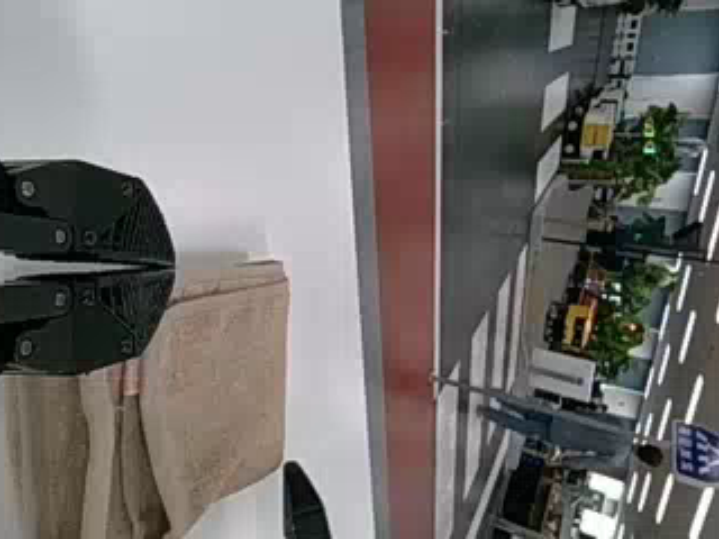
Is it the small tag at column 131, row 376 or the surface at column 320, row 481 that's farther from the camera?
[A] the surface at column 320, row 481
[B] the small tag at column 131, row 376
[A] the surface at column 320, row 481
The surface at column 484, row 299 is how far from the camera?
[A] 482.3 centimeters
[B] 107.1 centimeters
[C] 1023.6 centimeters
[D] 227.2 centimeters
[A] 482.3 centimeters
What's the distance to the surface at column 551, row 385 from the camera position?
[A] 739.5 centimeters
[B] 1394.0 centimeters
[A] 739.5 centimeters
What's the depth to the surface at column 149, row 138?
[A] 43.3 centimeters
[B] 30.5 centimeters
[B] 30.5 centimeters
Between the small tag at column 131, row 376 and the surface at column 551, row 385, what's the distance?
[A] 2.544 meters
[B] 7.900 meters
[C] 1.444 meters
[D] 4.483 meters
[B] 7.900 meters
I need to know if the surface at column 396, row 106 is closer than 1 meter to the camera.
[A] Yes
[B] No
[B] No
